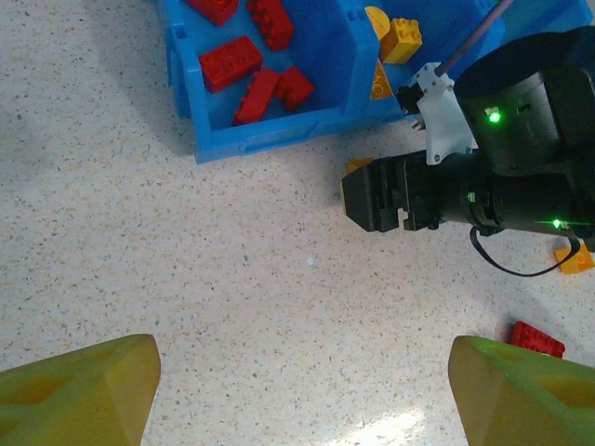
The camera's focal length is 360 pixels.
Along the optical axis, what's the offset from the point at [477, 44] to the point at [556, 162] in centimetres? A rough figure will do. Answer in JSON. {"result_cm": -17}
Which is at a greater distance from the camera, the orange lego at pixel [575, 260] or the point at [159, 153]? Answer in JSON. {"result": "orange lego at pixel [575, 260]"}
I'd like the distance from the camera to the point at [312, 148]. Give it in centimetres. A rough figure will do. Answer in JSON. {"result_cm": 39}
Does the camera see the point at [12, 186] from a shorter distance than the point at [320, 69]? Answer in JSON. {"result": true}
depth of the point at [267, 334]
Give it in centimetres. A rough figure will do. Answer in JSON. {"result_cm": 33}
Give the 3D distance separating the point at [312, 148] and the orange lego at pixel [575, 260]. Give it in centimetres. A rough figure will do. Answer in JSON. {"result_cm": 36}
